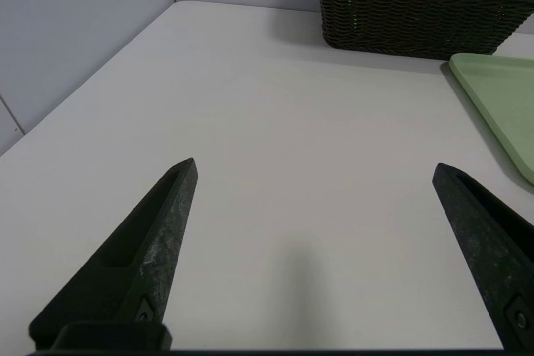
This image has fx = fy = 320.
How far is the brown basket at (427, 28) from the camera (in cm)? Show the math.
Actual size ~ 24.0 cm
Opposite edges: (323, 29), (514, 29)
Apparent size = 514 - 323 = 191 px
Distance from the camera = focal length * actual size / apparent size = 320 * 24.0 / 191 = 40.2 cm
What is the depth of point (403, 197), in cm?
24.6
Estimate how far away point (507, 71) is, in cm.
41.8
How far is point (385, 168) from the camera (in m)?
0.269
